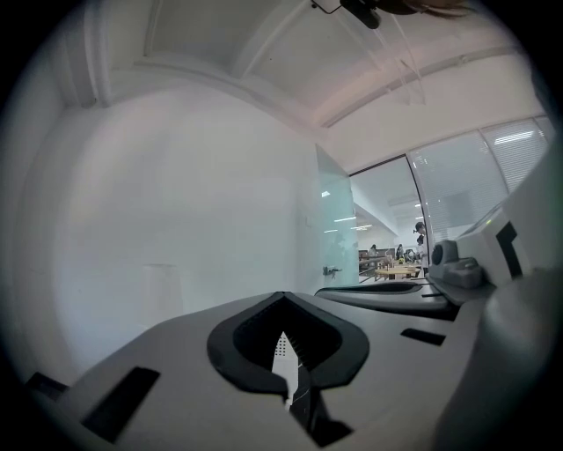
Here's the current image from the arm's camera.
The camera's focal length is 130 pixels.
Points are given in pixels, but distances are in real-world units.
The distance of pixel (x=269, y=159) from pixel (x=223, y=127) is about 45 cm.
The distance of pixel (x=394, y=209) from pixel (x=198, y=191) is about 265 cm.
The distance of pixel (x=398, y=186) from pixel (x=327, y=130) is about 166 cm.
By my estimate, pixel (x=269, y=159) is 106 cm from the camera.
